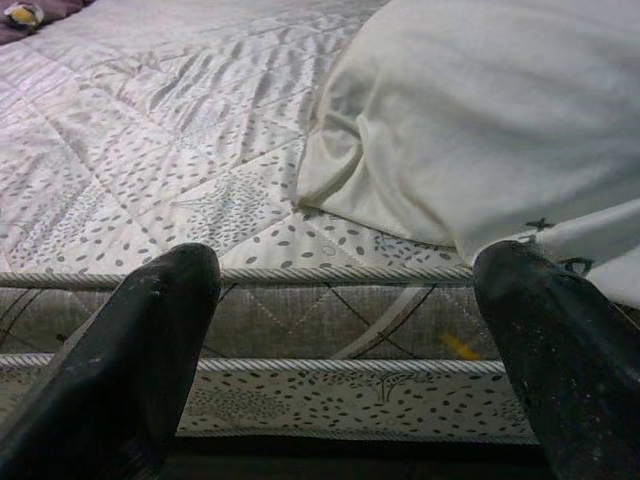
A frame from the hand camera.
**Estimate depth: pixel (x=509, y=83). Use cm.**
23.8 centimetres

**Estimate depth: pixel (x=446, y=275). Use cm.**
27.0 centimetres

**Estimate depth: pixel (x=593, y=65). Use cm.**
21.9 centimetres

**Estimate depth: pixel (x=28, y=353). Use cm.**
31.7 centimetres

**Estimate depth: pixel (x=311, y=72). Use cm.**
57.5 centimetres

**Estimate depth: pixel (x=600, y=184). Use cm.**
22.1 centimetres

